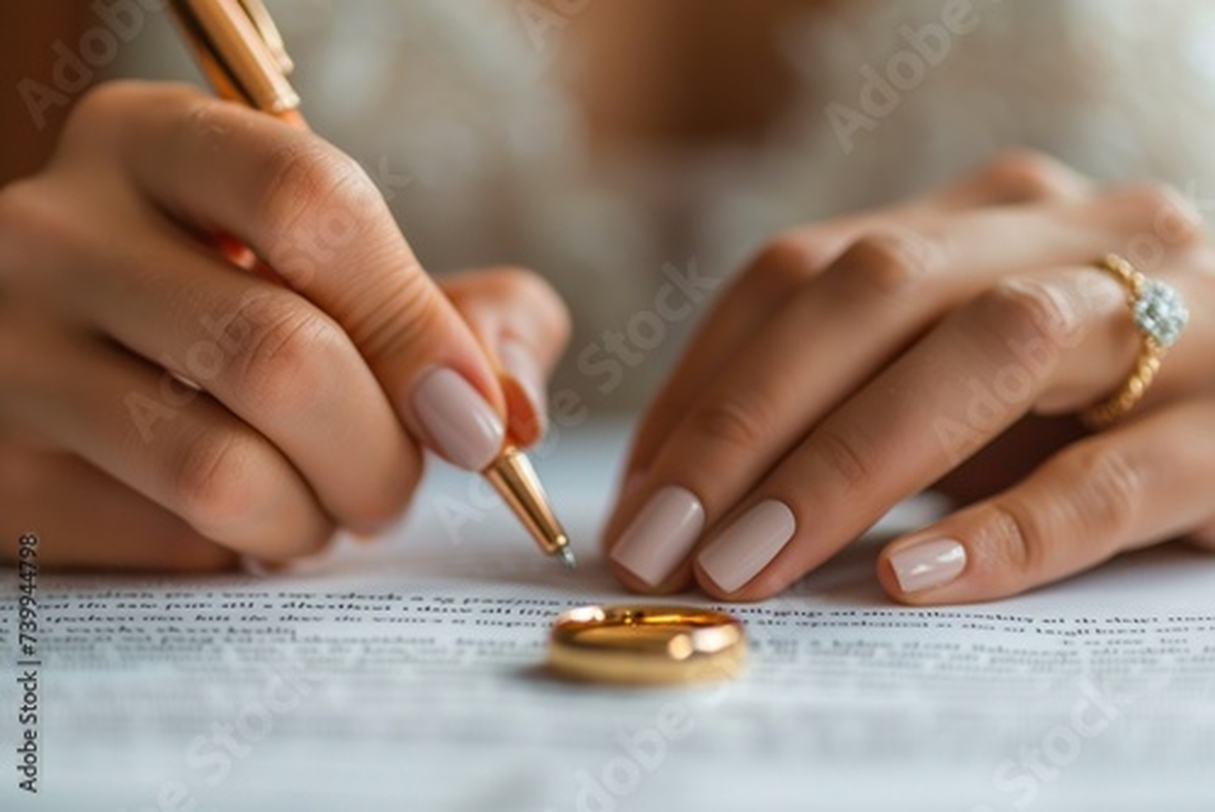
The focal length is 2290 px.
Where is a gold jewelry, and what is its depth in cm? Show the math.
Location: (647, 645)
Opposite edges: (550, 643), (744, 645)
Apparent span = sqrt((744 - 550)^2 + (645 - 643)^2) = 194 px
Physical span ≈ 2.0 cm
Distance from the camera = focal length * physical span / apparent span = 2290 * 2.0 / 194 = 23.6 cm
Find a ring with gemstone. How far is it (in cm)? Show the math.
Location: (1153, 329)
Opposite edges: (1116, 421), (1153, 280)
Apparent span = sqrt((1153 - 1116)^2 + (421 - 280)^2) = 146 px
Physical span ≈ 1.8 cm
Distance from the camera = focal length * physical span / apparent span = 2290 * 1.8 / 146 = 28.2 cm
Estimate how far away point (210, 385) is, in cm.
26.1
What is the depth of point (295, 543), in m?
0.27
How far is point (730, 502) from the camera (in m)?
0.27
